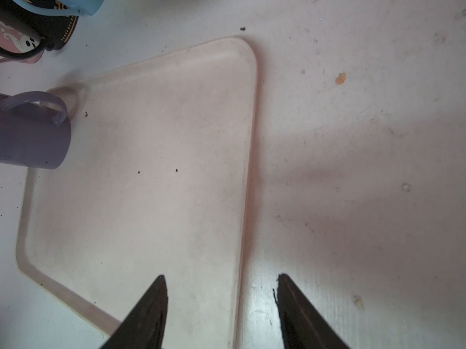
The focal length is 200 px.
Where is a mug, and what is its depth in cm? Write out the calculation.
Pixel: (15, 131)
Opposite edges: (11, 164), (22, 93)
Size in the image = sqrt((22 - 11)^2 + (164 - 93)^2) = 72 px
Actual size ≈ 8.9 cm
Distance from the camera = focal length * actual size / size in the image = 200 * 8.9 / 72 = 24.7 cm
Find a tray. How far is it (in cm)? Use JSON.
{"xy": [137, 211], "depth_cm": 20.8}
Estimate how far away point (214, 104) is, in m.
0.178
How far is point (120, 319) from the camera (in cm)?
20.4
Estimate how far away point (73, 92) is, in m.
0.299
